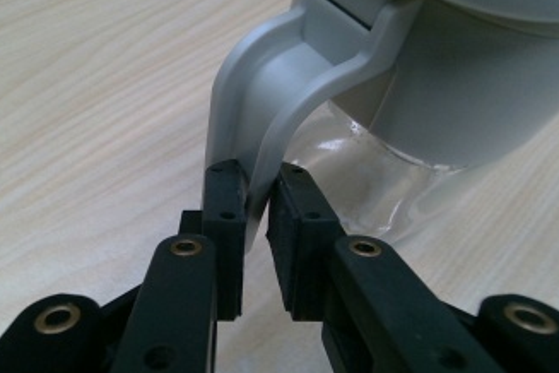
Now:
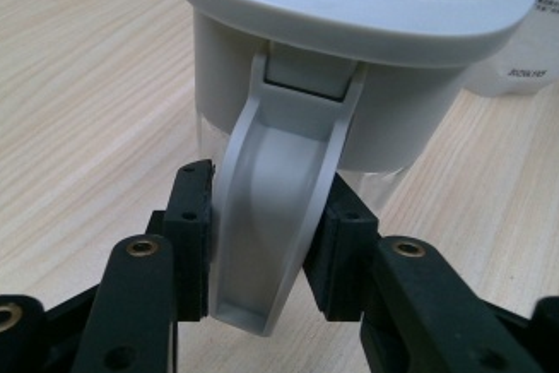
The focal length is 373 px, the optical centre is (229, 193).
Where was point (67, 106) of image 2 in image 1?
[169, 57]
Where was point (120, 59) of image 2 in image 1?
[223, 17]
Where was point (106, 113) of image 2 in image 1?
[207, 69]
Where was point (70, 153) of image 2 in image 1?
[171, 102]
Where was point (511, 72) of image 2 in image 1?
out of view
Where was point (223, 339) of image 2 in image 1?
hidden
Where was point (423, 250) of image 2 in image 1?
on the gripper
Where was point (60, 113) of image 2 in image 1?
[163, 63]
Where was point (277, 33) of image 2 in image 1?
out of view
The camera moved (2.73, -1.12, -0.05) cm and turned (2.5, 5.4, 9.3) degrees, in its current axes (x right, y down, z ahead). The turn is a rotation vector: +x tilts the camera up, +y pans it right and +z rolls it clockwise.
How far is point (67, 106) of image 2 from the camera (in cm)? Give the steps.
Match in image 1: (169, 57)
Lens distortion: small
Corrected for the turn = (169, 57) rotated by (-2.5, -5.4, -9.3) degrees = (113, 87)
Shift in x = 113 - 67 = 46 px
Pixels from centre = 113 - 229 = -116 px
Depth = (focal length * move right - pixels from centre * move ahead) / shift = (373 * 2.73 - (-116) * (-0.05)) / 46 = (1018.29 - 5.8) / 46 = 1012.49 / 46 = 22.0 cm
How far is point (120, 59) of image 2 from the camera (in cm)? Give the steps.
Match in image 1: (223, 17)
Lens distortion: small
Corrected for the turn = (223, 17) rotated by (-2.5, -5.4, -9.3) degrees = (161, 41)
Shift in x = 161 - 120 = 41 px
Pixels from centre = 161 - 229 = -68 px
Depth = (focal length * move right - pixels from centre * move ahead) / shift = (373 * 2.73 - (-68) * (-0.05)) / 41 = (1018.29 - 3.4) / 41 = 1014.89 / 41 = 24.8 cm
